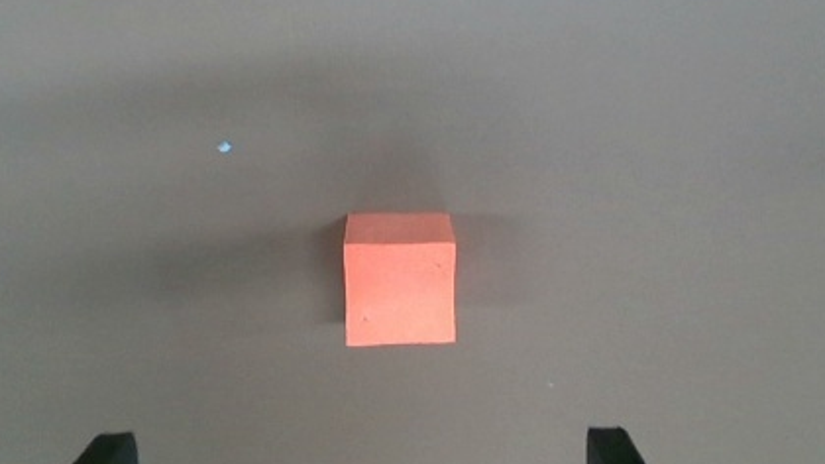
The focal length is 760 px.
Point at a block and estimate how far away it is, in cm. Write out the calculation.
Location: (403, 278)
Edges: (344, 280), (456, 280)
Apparent size = 456 − 344 = 112 px
True size ≈ 6.2 cm
Distance = focal length × true size ÷ apparent size = 760 × 6.2 ÷ 112 = 42.1 cm
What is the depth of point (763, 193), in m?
0.481
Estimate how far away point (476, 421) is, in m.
0.514
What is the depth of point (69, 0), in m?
0.443
